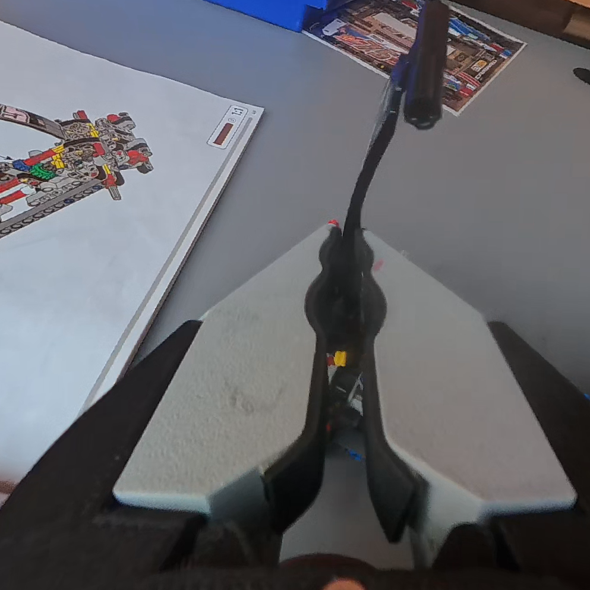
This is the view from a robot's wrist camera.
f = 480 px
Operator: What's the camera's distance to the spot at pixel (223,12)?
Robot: around 15.4 inches
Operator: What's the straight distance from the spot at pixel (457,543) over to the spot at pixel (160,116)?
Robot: around 11.3 inches
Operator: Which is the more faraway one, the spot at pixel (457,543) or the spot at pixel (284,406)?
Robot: the spot at pixel (284,406)
